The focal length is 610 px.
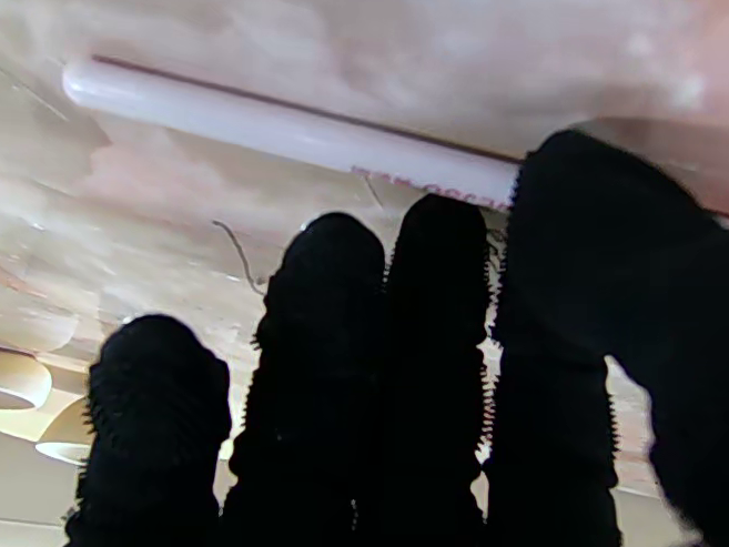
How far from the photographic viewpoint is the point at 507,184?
9.9cm

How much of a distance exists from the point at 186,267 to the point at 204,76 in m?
0.107

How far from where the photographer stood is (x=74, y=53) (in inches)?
4.04

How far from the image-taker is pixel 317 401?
9.2 centimetres

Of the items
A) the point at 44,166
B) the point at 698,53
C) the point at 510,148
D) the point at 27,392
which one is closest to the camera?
the point at 698,53

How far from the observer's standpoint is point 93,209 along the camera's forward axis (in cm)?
16.7

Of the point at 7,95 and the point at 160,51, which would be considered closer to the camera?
the point at 160,51

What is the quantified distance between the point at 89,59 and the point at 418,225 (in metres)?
0.060

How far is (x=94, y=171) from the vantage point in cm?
14.4

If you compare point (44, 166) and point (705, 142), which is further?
point (44, 166)

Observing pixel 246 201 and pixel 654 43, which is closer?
pixel 654 43

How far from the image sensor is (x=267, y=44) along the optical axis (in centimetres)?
8.7

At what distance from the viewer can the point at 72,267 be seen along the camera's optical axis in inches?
9.07

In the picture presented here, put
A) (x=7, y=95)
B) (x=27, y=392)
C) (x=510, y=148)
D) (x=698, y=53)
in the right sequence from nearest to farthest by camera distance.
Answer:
(x=698, y=53) → (x=510, y=148) → (x=7, y=95) → (x=27, y=392)

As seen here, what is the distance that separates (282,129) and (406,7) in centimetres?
3.3

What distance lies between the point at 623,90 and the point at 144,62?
0.237 ft

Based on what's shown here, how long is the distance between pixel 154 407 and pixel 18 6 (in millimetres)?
64

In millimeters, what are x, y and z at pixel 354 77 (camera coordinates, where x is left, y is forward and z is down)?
(1, 89, -28)

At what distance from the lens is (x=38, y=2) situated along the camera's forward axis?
9.2cm

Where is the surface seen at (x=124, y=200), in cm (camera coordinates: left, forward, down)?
(6.0, 15.7, -1.8)

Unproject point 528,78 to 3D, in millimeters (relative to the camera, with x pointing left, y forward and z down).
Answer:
(-22, 80, -26)

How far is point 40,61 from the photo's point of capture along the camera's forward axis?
107 millimetres
